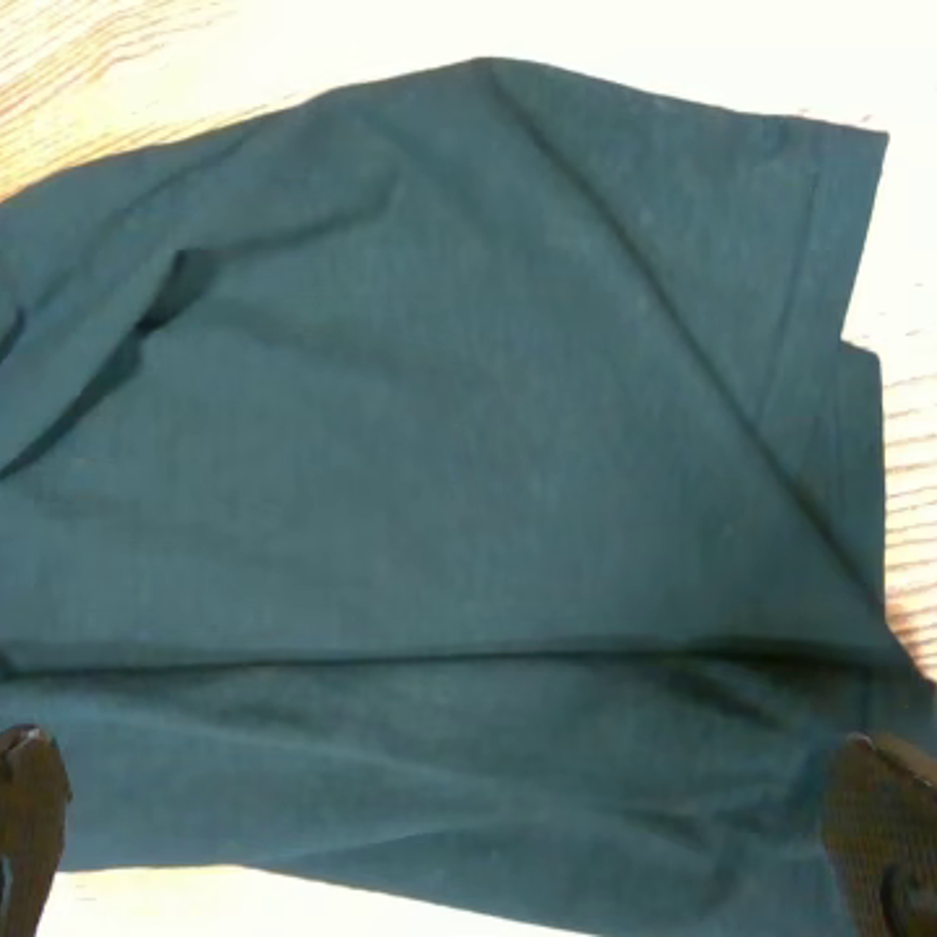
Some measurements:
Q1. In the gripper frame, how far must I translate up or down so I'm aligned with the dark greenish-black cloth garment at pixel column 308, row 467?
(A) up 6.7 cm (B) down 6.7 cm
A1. B

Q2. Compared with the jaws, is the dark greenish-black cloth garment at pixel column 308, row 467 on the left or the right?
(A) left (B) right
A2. A

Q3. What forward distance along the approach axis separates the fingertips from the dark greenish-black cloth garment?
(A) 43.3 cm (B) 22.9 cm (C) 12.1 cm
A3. B

